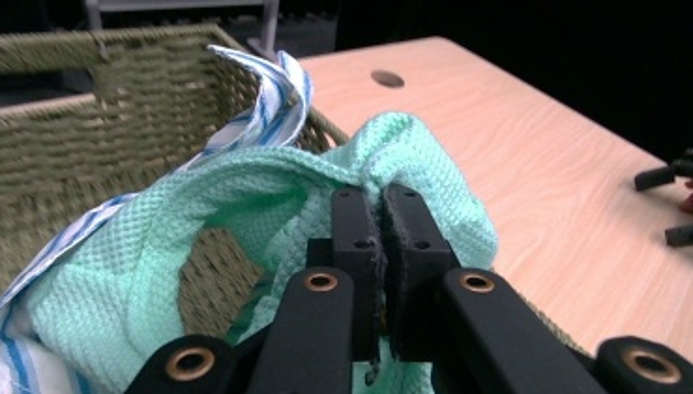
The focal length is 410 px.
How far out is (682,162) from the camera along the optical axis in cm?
47.7

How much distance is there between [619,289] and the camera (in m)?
0.369

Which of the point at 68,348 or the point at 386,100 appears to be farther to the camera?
the point at 386,100

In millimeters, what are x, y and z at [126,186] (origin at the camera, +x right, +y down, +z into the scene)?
(-172, -8, 312)

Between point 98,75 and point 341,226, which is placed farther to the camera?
point 98,75

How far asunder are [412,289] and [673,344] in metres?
0.377

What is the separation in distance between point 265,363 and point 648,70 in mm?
1440

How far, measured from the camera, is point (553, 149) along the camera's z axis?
1.756 ft

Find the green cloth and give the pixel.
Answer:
[223,192]

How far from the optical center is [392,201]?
9.8cm

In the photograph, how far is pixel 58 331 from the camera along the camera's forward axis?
109 mm

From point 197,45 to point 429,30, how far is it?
1.617 metres

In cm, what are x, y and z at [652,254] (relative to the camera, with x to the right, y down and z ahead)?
(31.3, 5.8, 42.1)

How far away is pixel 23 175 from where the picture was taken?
272 millimetres

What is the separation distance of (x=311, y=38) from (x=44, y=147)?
215.8 centimetres

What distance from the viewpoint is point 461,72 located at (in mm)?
651

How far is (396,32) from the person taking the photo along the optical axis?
1.739 meters

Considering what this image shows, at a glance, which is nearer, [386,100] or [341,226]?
[341,226]
